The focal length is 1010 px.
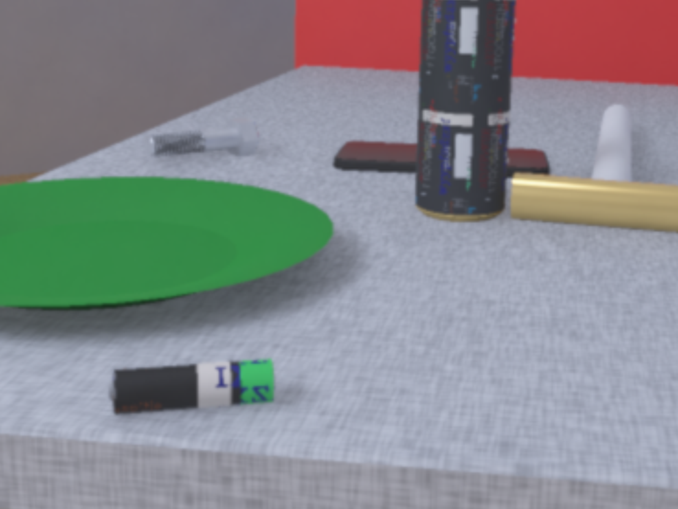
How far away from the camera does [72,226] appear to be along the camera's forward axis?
53.6 centimetres

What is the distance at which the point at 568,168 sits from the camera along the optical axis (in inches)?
28.08

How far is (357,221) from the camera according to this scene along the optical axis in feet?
1.859

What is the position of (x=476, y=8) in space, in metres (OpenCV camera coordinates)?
(0.073, -0.132, 0.527)

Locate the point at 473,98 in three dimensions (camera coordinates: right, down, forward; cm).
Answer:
(7.3, -8.5, 54.1)

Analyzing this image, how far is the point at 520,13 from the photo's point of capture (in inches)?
47.69

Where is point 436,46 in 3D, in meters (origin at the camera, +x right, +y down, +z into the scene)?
(0.053, -0.113, 0.541)

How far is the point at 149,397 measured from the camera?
333 mm

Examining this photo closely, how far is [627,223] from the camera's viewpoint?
54.8cm

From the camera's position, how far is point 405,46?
125.4 cm

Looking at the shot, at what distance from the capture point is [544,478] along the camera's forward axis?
0.300 metres

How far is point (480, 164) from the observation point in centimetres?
55.3
